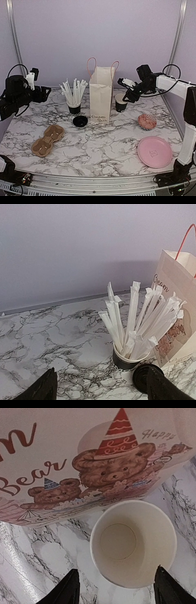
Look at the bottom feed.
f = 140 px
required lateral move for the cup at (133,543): Right
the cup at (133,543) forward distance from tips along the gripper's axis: 11.3 cm
